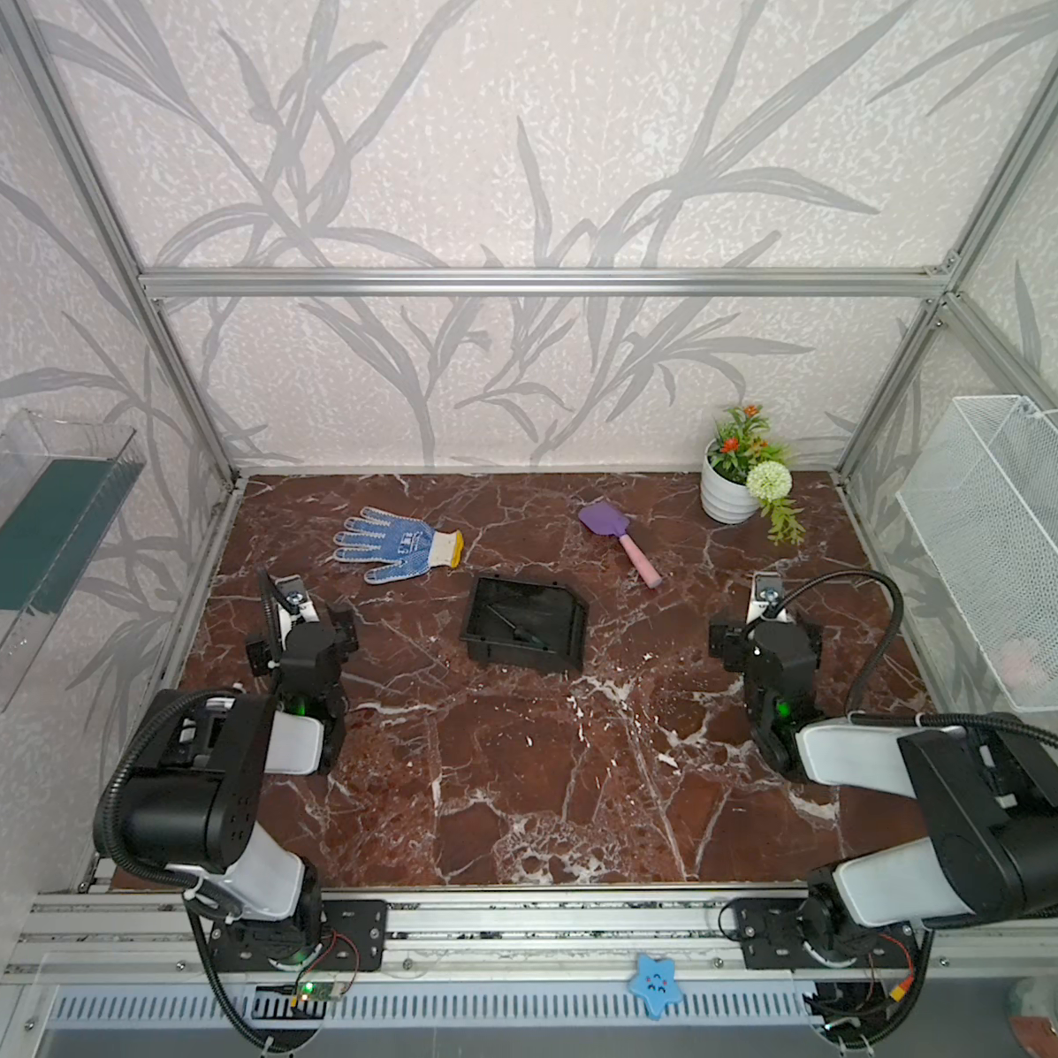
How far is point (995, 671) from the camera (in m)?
0.754
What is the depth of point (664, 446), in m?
1.246
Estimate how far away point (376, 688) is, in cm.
95.7
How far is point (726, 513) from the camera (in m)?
1.129
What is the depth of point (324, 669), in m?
0.739
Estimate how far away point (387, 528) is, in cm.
114.9
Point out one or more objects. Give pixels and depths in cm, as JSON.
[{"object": "purple pink toy spatula", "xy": [599, 515], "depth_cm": 116.9}, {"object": "potted artificial flower plant", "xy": [749, 474], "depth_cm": 103.7}, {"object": "blue white work glove", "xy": [402, 548], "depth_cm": 111.7}]
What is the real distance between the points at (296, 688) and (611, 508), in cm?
65.4
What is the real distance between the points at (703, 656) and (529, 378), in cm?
54.2
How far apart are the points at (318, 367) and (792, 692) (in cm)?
87.2
